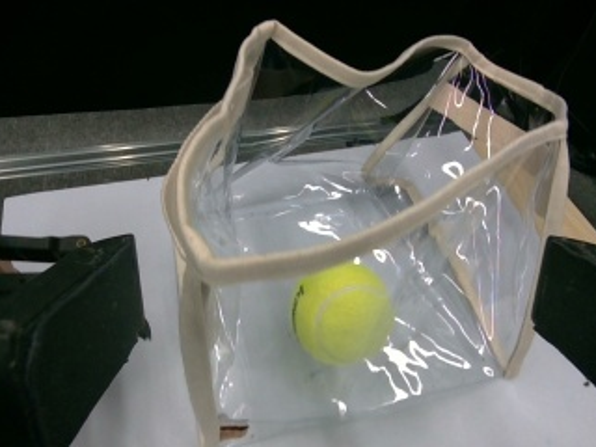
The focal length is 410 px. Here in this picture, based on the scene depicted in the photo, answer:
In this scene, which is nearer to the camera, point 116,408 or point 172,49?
point 116,408

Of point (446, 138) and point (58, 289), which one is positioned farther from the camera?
point (446, 138)

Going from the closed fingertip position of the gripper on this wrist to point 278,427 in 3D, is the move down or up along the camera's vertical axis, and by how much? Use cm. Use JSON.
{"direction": "down", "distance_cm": 14.1}

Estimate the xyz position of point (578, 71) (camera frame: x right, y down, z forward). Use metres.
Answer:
(0.904, -0.490, 1.283)

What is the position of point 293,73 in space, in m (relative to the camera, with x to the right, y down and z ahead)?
(-0.003, -0.107, 0.288)

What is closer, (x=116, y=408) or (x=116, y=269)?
(x=116, y=269)

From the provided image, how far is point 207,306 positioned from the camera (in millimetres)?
137

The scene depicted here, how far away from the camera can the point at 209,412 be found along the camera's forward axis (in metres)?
0.197

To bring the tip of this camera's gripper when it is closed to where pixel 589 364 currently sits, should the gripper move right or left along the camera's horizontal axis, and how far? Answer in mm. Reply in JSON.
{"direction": "right", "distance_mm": 45}

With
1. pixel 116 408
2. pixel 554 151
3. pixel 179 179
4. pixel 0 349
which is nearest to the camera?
pixel 0 349

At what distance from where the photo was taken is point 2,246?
0.716ft

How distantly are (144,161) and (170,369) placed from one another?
107.1cm

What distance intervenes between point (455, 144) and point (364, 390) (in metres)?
0.234

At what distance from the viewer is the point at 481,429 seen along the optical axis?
0.992 feet

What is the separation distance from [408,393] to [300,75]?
0.833ft

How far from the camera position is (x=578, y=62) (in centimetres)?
125.7

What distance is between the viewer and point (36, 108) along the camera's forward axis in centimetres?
119.9

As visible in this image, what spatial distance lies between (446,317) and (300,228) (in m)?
0.155

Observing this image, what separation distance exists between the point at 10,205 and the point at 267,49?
0.283 meters

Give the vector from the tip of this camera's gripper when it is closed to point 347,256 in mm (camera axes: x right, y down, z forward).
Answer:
(6, 4, 22)

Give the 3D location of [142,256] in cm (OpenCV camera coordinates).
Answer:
(-13.7, 2.9, 35.8)

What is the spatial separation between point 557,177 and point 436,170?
17.1cm

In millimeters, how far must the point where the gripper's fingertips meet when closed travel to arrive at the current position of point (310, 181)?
311

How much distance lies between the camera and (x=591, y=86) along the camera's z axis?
50.54 inches

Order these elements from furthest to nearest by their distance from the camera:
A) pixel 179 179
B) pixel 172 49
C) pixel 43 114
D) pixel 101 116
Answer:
pixel 101 116, pixel 43 114, pixel 172 49, pixel 179 179

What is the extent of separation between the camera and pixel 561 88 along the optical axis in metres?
1.354

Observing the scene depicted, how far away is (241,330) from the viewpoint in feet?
1.086
